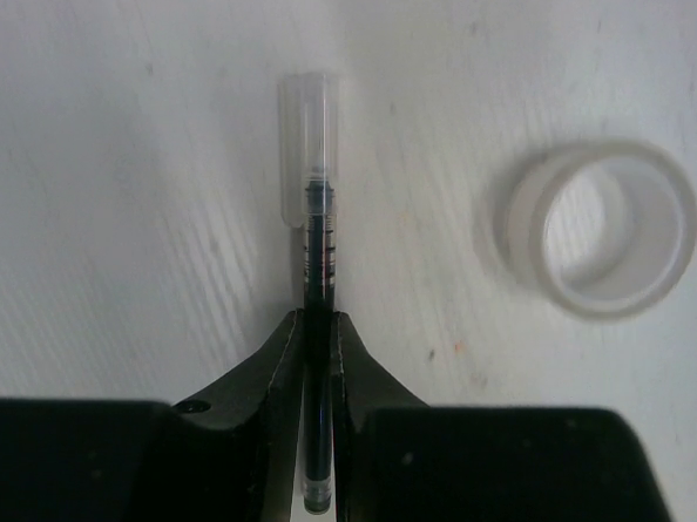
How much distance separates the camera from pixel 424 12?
13.3 centimetres

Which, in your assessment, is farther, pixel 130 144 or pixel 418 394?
pixel 418 394

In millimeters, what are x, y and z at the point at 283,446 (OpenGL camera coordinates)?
(-13, -37, -91)

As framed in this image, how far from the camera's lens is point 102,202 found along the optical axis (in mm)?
138

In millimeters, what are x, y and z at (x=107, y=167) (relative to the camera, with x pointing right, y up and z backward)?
(-72, 28, -136)

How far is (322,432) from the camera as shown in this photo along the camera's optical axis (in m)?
0.140

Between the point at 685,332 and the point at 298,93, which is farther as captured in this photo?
the point at 685,332

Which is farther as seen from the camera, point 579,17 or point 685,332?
point 685,332

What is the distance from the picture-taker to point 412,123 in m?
0.139

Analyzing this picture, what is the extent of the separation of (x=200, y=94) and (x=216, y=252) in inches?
1.85

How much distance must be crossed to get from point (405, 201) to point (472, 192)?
0.021m

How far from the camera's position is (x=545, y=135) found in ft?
0.464

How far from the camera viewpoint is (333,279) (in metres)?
0.141

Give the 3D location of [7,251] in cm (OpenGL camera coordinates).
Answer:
(-10.6, 0.3, -13.9)

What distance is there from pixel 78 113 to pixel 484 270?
132 mm

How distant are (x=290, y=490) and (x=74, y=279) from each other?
9.4cm

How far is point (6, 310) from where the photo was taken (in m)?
0.143

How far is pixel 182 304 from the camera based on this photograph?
0.476ft

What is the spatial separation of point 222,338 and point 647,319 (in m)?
0.142

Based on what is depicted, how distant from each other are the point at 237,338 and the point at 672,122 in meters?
0.152

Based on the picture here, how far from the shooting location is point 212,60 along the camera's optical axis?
0.132 meters
